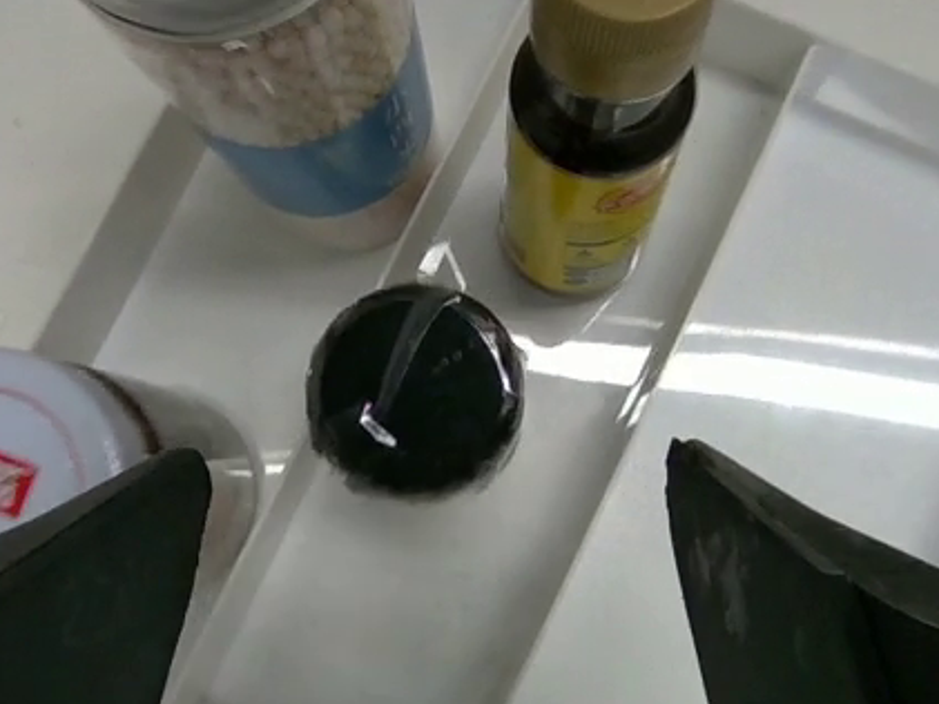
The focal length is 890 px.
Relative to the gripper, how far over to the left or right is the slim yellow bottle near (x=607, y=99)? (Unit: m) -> 0.029 m to the right.
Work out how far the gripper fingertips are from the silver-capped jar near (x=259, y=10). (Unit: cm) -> 7.8 cm.
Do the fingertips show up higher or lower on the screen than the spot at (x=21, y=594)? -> Higher.
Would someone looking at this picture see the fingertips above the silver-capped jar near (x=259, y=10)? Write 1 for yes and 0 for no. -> 0.
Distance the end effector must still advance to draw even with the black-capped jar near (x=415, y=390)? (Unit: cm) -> 1.7 cm.
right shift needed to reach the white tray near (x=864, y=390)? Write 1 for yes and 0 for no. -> 1
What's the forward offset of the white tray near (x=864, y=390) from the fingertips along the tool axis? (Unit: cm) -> 7.7 cm.
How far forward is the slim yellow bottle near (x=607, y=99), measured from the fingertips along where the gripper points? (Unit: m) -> 0.044 m.
